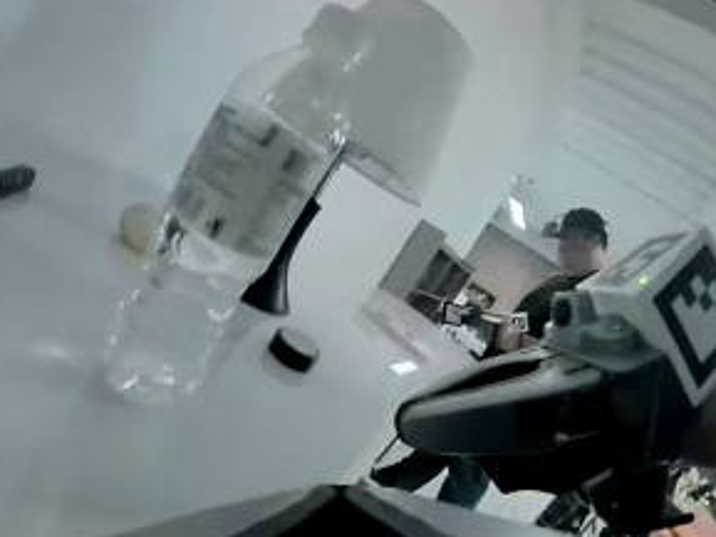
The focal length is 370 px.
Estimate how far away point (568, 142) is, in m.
2.848
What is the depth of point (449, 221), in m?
1.808
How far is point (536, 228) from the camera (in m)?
4.852
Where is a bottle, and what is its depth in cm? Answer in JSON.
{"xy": [268, 149], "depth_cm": 15.4}
